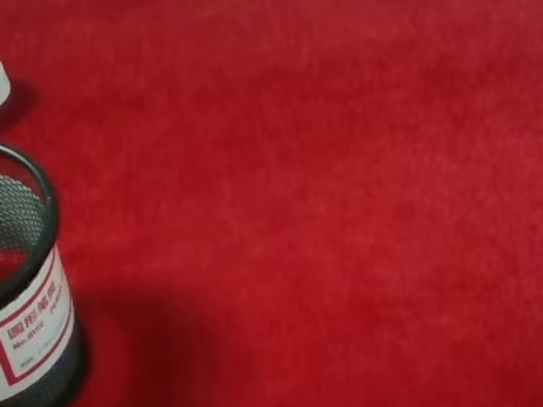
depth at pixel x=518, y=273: 45.8 centimetres
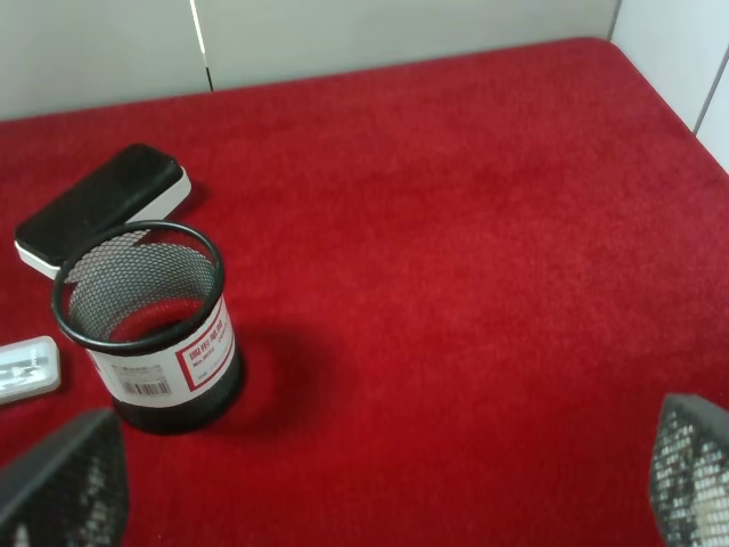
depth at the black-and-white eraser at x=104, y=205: 49.8 centimetres
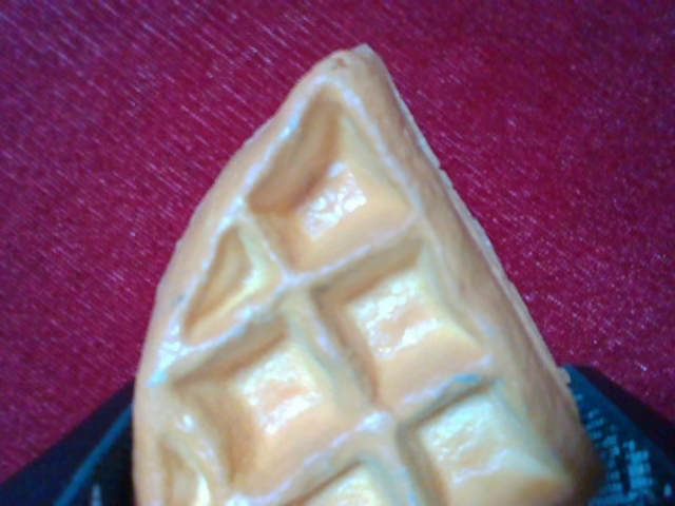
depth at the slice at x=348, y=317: 8.6 centimetres
